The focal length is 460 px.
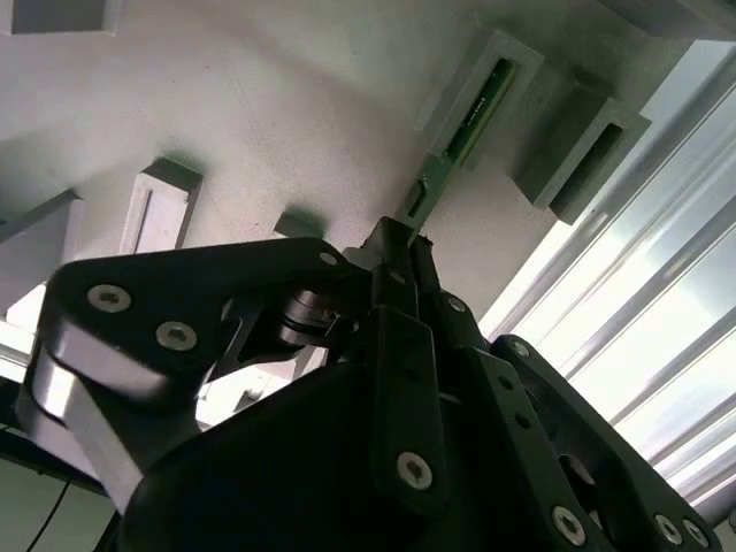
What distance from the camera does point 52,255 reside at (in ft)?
0.55

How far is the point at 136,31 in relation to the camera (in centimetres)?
13.5

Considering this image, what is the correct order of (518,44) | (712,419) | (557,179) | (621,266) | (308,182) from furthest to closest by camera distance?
(712,419) > (621,266) > (308,182) > (557,179) > (518,44)

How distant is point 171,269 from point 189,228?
0.09m

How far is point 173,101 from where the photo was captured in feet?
0.47

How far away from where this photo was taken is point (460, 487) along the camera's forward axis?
0.07 meters

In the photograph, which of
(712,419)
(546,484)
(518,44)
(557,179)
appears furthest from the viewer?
(712,419)

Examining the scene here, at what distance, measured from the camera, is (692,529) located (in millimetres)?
82

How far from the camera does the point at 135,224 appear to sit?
0.516 ft

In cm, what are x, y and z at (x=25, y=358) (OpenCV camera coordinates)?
(-16.4, 4.1, 21.6)

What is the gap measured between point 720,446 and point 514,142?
0.20 m

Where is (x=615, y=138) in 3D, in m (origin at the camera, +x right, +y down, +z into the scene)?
(0.070, -0.038, 0.127)

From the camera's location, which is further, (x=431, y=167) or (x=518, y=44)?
(x=431, y=167)

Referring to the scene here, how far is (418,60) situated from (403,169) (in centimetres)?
3.4

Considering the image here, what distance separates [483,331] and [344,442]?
140 millimetres

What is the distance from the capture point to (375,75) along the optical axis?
139mm

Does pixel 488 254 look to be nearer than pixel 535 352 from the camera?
No

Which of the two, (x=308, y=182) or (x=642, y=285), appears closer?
(x=308, y=182)

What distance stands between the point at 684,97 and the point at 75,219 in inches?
8.55

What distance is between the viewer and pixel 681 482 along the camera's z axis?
246 millimetres

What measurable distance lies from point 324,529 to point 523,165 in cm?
12.9

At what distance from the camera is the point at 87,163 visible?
15.7 cm

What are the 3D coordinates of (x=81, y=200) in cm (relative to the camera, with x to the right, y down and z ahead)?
(-10.4, -2.6, 16.4)
